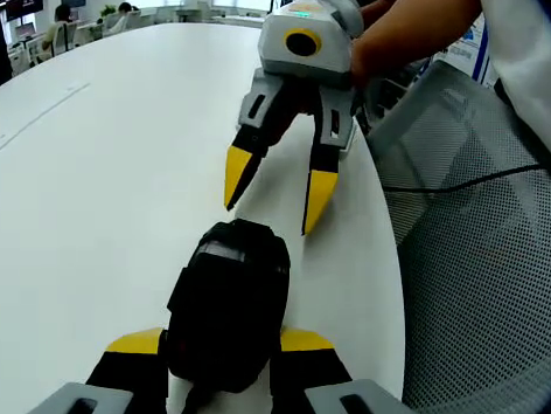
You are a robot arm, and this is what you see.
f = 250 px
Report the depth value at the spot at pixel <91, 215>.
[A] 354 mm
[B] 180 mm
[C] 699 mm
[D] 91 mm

[B]

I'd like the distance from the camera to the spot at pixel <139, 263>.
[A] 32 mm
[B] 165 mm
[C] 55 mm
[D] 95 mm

[B]

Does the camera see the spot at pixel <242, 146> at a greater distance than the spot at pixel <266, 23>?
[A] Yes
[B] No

[A]

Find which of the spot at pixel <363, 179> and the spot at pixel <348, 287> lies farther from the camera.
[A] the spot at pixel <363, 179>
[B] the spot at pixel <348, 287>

[A]

